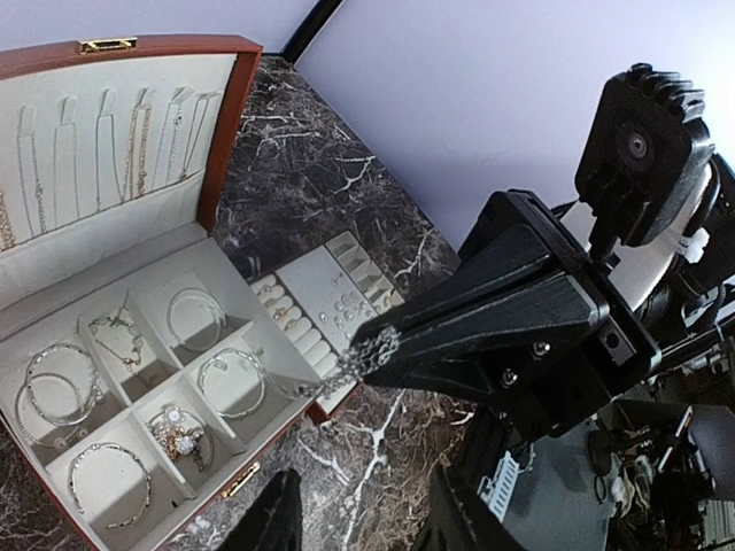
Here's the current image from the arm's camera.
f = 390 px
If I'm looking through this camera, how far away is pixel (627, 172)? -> ~9.8 cm
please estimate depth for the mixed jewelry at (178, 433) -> ~27.7 cm
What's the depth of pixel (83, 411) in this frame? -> ~23.9 cm
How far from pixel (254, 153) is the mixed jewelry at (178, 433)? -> ~37.9 cm
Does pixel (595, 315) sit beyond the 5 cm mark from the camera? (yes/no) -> yes
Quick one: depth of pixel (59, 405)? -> ~22.9 cm
